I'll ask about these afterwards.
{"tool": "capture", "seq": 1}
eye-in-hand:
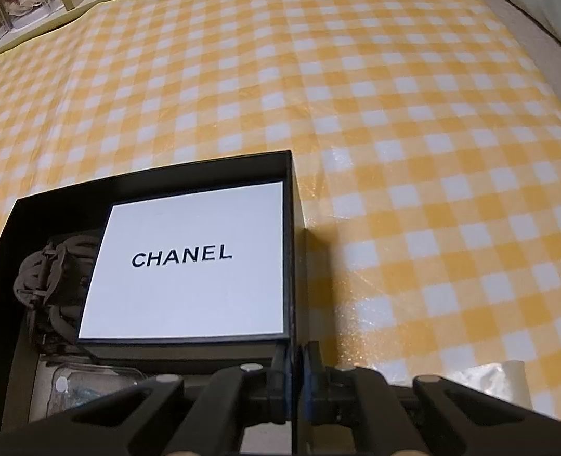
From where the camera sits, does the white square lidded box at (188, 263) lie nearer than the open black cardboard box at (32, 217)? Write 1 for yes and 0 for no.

1

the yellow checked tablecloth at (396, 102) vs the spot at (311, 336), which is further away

the yellow checked tablecloth at (396, 102)

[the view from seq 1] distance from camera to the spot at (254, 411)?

8.6 centimeters

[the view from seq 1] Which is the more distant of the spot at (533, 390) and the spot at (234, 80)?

the spot at (234, 80)

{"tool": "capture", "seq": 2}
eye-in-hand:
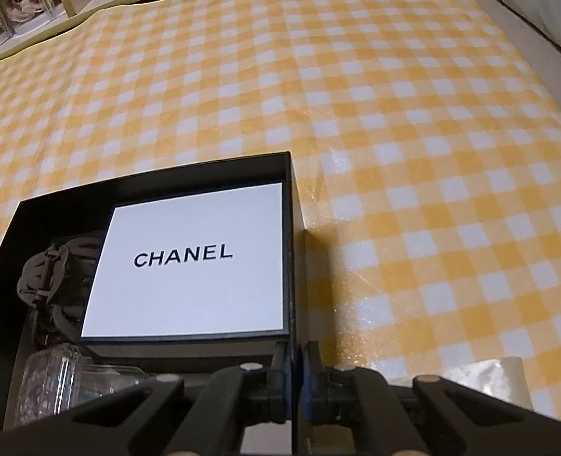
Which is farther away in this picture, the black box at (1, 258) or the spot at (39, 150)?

the spot at (39, 150)

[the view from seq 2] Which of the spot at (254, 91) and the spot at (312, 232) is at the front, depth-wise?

the spot at (312, 232)

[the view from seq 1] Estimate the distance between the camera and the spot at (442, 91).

30.0 centimeters

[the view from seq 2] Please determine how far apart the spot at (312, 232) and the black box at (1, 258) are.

20.7 centimeters

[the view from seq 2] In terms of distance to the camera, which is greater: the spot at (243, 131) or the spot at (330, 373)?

the spot at (243, 131)

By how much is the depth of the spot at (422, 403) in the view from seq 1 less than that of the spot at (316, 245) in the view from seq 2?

16.4 centimeters

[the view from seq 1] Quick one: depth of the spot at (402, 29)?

35.8 centimeters

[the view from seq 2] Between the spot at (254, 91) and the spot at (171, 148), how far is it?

9.2 centimeters

